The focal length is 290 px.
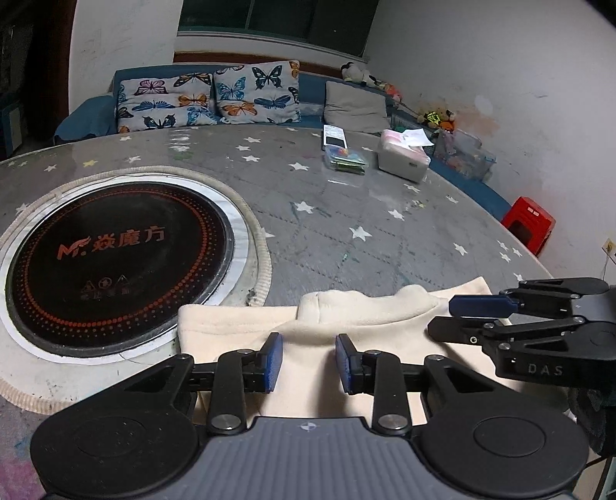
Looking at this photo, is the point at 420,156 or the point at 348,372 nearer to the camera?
the point at 348,372

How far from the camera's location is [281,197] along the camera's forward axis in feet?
1.069

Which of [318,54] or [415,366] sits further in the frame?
[318,54]

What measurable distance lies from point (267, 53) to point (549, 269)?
113.28 inches

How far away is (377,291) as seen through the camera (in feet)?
0.798

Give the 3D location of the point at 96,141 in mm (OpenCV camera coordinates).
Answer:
(-388, -234, 372)

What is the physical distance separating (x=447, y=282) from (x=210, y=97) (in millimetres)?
1892

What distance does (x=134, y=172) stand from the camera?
12.40 inches

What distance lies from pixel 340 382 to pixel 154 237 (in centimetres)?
20.5

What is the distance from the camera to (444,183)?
543mm

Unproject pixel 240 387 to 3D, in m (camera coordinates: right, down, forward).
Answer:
(-0.021, 0.034, 0.078)

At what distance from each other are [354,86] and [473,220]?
214.3 cm

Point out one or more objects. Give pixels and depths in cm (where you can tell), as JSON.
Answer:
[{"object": "red stool", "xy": [529, 223], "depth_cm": 137.9}, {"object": "tissue box", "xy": [404, 158], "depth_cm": 45.7}, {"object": "table", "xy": [346, 239], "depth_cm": 29.1}, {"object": "sofa", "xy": [312, 94], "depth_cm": 192.6}, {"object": "clear box", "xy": [343, 154]}, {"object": "cream fleece garment", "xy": [239, 323], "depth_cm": 17.6}]

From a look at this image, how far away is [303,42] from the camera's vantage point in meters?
2.237

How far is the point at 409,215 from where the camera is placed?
1.217ft

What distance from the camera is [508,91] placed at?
4.767ft

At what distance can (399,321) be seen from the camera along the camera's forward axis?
197 millimetres

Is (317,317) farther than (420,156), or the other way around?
(420,156)
